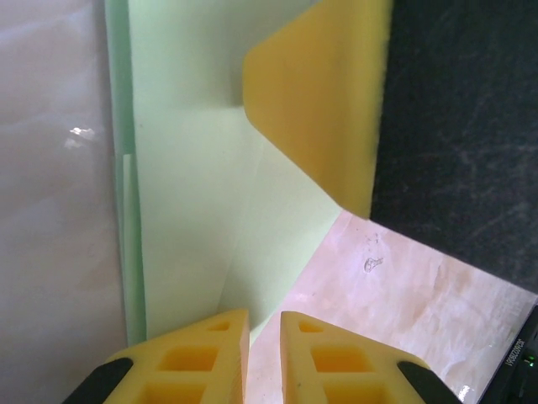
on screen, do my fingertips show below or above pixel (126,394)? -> Above
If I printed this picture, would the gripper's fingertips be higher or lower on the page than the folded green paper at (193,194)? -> Lower
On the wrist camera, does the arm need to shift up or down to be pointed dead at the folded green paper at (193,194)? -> Up
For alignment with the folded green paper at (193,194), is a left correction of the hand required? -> Yes
